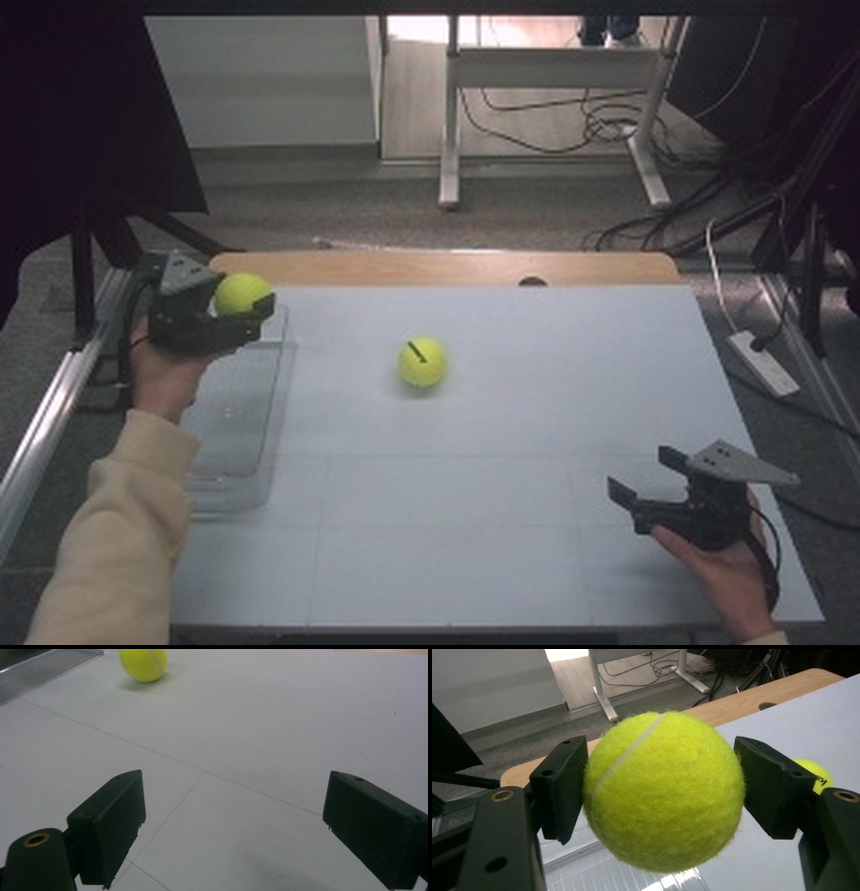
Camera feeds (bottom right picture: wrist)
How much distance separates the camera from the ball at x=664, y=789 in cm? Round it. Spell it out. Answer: eight centimetres
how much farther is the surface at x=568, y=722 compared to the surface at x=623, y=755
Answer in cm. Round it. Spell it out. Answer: one hundred fifty-two centimetres
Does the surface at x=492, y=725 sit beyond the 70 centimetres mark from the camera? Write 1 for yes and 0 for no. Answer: 1
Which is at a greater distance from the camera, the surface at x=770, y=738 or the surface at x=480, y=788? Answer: the surface at x=480, y=788
